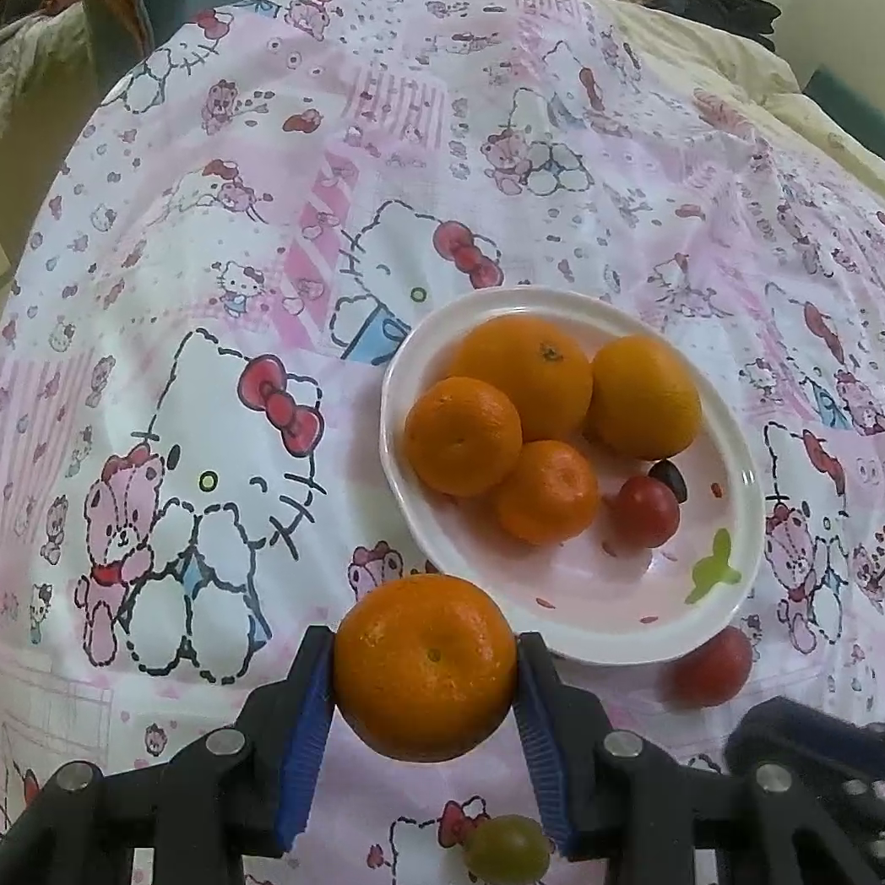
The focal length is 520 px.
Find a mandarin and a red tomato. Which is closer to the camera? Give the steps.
Mandarin: at (424, 666), depth ≈ 10.1 cm
Red tomato: at (711, 666), depth ≈ 19.0 cm
Compare the depths: 10.1 < 19.0
Answer: mandarin
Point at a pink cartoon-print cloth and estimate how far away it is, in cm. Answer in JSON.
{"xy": [217, 327], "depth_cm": 20.1}
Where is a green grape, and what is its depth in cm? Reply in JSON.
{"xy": [508, 850], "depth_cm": 15.2}
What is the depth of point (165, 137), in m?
0.247
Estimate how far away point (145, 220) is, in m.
0.237
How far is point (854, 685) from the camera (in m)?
0.209
